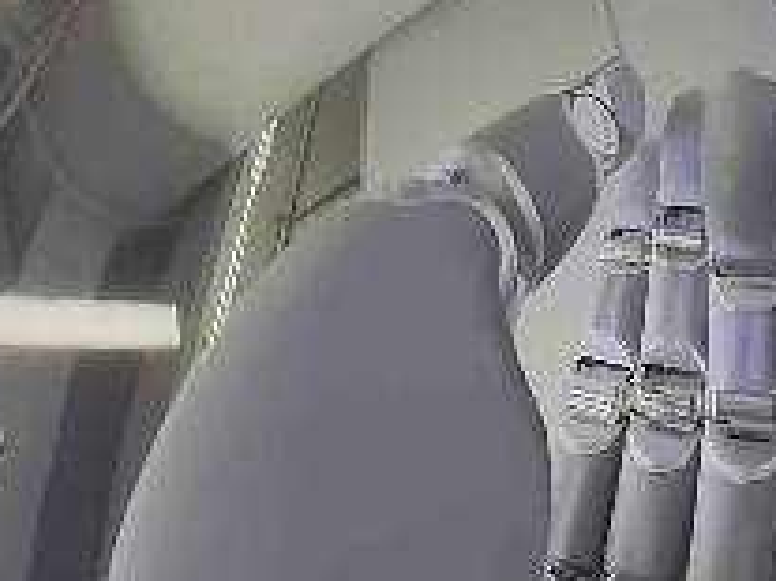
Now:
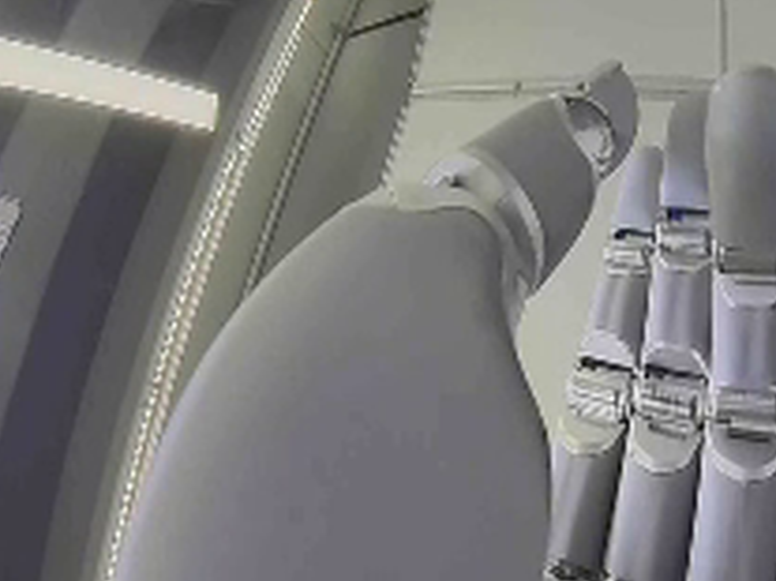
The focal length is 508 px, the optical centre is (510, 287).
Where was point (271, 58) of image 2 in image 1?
[222, 262]
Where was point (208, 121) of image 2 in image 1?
[171, 337]
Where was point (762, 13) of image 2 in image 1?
[665, 69]
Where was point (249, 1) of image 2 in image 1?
[192, 215]
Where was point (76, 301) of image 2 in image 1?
[70, 543]
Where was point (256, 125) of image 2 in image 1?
[219, 331]
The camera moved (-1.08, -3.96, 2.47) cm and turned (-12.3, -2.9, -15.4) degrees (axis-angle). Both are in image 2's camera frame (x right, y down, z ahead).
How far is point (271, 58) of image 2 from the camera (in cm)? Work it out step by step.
Match in image 1: (222, 262)
Lens distortion: too large to triangulate
Depth ≈ 167.0 cm
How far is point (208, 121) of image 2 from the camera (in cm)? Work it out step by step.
Match in image 1: (171, 337)
Lens distortion: too large to triangulate
Depth ≈ 131.8 cm
